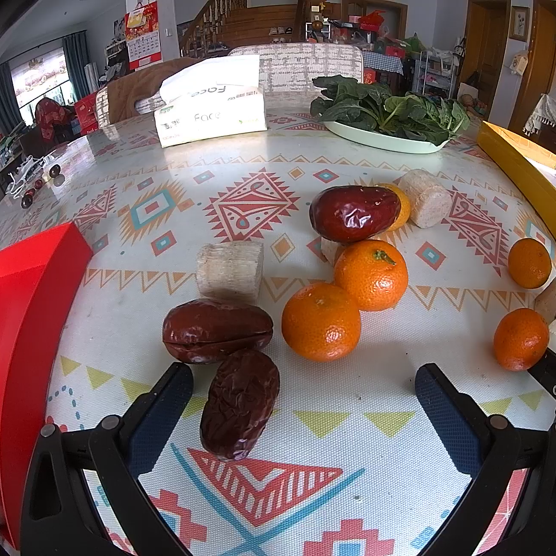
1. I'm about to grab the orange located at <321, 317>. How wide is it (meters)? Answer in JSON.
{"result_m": 0.033}
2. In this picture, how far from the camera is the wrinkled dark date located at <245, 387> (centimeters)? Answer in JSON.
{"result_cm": 8.8}
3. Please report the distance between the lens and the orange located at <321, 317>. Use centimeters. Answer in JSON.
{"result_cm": 10.2}
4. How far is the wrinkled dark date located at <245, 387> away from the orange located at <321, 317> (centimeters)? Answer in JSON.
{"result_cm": 3.9}
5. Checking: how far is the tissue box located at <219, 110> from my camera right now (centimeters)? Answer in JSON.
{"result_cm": 24.6}
